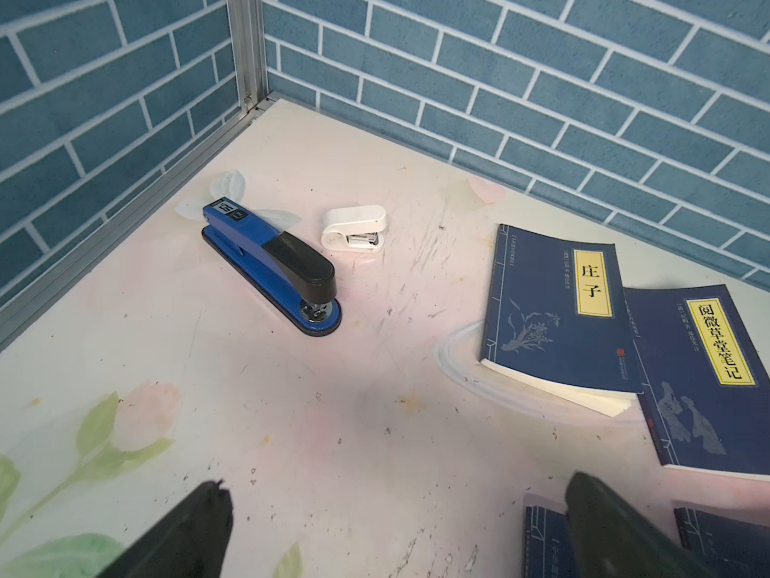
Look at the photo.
Q1. The dark blue book at (710, 401) remains still. In the picture, must the small white stapler at (354, 225) travel down or up to get to it?
A1. Down

Q2. Getting the small white stapler at (354, 225) to the dark blue book at (710, 401) means moving it which way on screen, right or left?
A2. Right

